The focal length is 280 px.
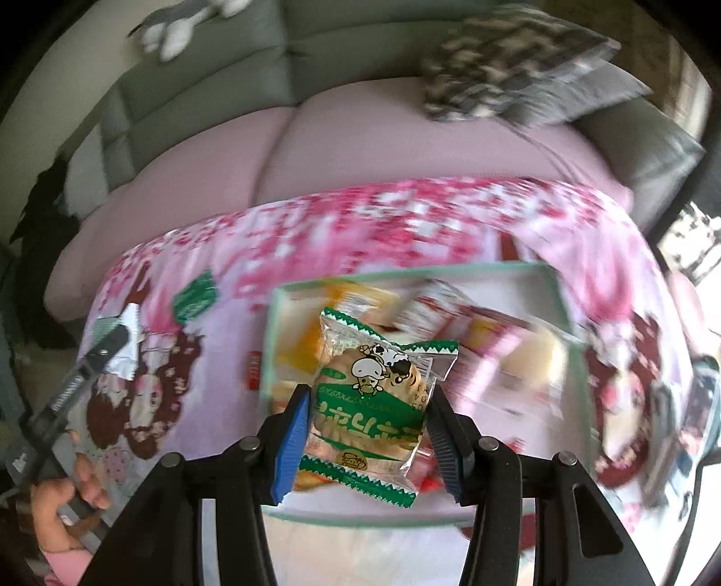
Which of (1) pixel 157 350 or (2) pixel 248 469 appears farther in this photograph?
(1) pixel 157 350

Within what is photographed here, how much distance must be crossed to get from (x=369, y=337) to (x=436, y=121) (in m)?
0.491

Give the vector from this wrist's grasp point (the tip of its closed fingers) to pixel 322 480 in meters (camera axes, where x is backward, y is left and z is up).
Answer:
(-0.066, 0.036, -0.095)

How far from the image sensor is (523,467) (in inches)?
2.58

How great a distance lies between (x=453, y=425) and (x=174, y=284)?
43.6 centimetres

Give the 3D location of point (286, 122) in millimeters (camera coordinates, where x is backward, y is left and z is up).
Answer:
(-653, 237, 584)

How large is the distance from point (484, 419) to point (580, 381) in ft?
0.334

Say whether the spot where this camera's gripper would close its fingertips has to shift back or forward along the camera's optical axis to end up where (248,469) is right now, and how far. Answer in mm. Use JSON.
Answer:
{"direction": "back", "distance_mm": 65}

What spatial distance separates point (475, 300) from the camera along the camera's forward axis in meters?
0.271

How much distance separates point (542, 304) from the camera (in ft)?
0.820

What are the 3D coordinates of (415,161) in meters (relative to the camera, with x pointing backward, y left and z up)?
(-0.384, -0.080, 0.249)

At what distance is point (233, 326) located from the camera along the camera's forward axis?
1.017ft

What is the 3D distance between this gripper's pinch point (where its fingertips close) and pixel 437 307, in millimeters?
143

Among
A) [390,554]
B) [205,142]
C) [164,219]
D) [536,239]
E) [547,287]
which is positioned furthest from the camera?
[205,142]

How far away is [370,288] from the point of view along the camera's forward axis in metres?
0.269

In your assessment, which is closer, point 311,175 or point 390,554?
point 390,554

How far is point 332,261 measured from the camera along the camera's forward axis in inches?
12.58

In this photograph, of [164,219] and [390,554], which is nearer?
[390,554]

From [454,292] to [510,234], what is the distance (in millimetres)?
134

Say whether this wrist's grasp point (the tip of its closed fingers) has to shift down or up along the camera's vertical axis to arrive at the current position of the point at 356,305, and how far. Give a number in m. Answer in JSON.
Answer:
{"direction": "up", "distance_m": 0.048}

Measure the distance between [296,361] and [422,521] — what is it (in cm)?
18.7

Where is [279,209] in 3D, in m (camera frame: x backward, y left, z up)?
(-0.391, 0.134, 0.168)

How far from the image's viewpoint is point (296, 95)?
26.60 inches

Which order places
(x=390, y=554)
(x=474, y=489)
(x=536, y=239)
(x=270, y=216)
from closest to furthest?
(x=474, y=489)
(x=390, y=554)
(x=536, y=239)
(x=270, y=216)

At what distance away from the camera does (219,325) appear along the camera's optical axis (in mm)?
315

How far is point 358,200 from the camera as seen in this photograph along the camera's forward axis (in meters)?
0.360

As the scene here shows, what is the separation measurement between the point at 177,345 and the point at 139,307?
137mm
